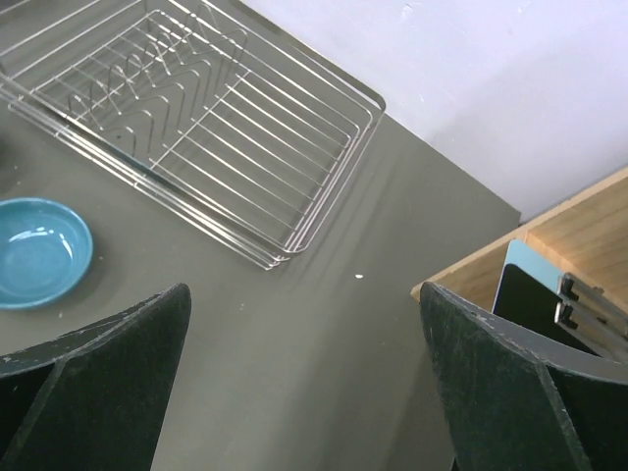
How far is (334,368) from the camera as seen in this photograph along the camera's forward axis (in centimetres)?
47.6

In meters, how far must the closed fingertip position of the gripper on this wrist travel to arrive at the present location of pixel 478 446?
0.076

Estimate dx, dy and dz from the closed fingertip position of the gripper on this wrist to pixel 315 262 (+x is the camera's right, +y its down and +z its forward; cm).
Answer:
(0.6, 1.2, 38.1)

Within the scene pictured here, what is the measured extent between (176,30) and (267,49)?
0.493ft

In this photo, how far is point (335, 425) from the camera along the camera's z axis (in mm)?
447

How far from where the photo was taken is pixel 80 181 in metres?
0.461

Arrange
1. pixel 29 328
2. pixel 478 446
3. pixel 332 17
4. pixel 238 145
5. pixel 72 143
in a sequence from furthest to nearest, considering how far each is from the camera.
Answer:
pixel 332 17 → pixel 238 145 → pixel 72 143 → pixel 29 328 → pixel 478 446

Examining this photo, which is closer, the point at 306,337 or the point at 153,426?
the point at 153,426

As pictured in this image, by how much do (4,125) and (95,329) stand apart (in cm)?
50.5

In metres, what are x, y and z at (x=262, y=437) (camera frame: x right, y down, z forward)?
(-0.056, 0.215, 0.415)

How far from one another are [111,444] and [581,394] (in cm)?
9.9

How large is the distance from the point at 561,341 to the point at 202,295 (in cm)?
37.3

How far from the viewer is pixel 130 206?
0.470m

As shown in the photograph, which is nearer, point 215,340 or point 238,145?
point 215,340

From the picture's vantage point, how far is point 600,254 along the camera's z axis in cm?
36.3

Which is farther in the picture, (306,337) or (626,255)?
(306,337)

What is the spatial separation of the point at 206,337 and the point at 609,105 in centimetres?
63.6

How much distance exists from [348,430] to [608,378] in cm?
43.7

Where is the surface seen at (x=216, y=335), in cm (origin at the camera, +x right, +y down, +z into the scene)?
(-11.2, 11.1, 44.3)

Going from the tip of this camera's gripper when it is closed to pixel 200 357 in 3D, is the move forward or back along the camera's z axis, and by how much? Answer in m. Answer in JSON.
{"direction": "forward", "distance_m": 0.277}

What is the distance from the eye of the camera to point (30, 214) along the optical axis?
0.403m

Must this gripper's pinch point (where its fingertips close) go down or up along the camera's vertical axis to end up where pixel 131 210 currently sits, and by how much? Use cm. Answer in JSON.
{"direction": "up", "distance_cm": 5.5}

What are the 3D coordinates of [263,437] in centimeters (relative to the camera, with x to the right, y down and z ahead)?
(-5.5, 21.6, 41.5)

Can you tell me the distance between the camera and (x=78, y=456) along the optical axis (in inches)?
3.07

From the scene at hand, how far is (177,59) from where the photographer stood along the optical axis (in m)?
0.588

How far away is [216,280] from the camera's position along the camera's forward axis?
470mm

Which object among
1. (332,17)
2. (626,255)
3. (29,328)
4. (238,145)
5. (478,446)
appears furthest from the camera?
(332,17)
